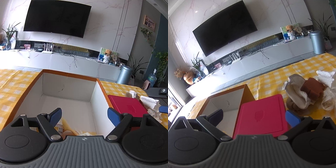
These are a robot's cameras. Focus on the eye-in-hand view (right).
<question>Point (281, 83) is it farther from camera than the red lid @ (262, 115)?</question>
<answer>yes</answer>
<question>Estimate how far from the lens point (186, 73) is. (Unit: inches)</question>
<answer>81 inches</answer>
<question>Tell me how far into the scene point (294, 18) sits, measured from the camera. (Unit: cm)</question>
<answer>144 centimeters</answer>
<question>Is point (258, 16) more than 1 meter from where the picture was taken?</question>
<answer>yes</answer>
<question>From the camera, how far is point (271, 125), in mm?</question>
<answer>173 millimeters</answer>
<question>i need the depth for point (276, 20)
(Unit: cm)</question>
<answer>151 centimeters</answer>
